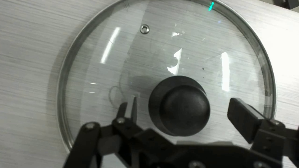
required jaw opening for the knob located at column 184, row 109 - 6.0cm
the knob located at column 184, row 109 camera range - 16.0cm
